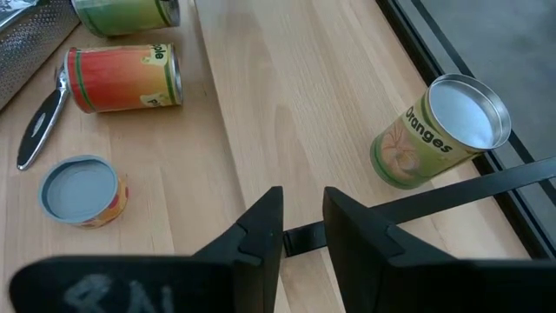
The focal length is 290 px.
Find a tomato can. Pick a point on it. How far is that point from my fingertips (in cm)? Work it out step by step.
Where the fingertips would meet: pixel (304, 205), depth: about 10.9 cm
Tomato can: pixel (83, 192), depth: about 26.0 cm
Forward = object depth - fingertip depth = 26.0 - 10.9 = 15.1 cm
Right of the fingertips: about -18.9 cm
Down from the fingertips: about 1.4 cm
Distance = sqrt(forward^2 + right^2 + down^2) = sqrt(15.1^2 + (-18.9)^2 + 1.4^2) = 24.2 cm
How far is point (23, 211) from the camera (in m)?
0.268
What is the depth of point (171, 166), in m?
0.310
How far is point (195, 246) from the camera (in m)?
0.280
